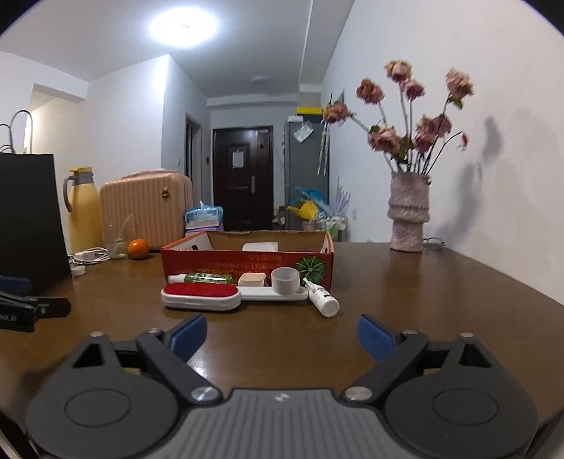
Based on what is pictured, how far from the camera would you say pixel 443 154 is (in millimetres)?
782

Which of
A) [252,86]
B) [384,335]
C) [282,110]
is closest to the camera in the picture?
[384,335]

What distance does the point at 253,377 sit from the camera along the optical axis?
243 millimetres

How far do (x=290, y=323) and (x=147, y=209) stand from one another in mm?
592

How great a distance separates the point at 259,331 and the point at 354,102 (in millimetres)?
2097

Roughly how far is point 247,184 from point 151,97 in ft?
8.611

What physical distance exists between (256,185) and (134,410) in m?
5.019

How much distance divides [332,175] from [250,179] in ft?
7.474

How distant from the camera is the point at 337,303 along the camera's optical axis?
0.364 m

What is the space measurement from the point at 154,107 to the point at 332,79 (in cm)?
212.4

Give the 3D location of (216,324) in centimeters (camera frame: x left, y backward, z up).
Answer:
(9.3, -34.8, -9.6)

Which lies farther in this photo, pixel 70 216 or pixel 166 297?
pixel 70 216

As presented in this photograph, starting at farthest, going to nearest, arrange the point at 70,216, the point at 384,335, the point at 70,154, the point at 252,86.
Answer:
the point at 252,86 → the point at 70,154 → the point at 70,216 → the point at 384,335

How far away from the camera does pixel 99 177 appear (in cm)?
263.3

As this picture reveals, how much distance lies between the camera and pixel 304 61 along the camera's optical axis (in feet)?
8.677

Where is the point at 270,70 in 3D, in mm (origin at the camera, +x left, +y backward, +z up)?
(198, -3172, 2704)

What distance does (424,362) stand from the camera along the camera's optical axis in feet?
0.261

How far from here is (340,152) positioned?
2.496m

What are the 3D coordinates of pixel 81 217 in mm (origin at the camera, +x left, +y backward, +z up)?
(692, -695, 127)

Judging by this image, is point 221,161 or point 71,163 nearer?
point 71,163

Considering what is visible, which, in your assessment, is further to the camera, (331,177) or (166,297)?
(331,177)

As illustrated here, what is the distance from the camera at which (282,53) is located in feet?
8.681

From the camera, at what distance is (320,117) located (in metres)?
3.064
